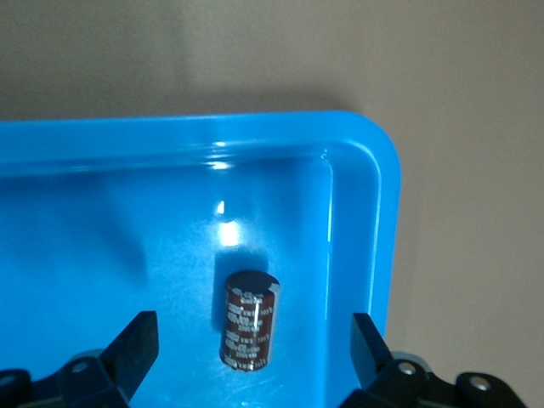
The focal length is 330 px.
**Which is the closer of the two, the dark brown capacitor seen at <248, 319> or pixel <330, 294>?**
the dark brown capacitor seen at <248, 319>

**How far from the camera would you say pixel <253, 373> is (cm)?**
21.3 centimeters

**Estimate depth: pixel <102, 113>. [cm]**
14.8 centimeters

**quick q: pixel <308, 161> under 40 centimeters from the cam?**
yes

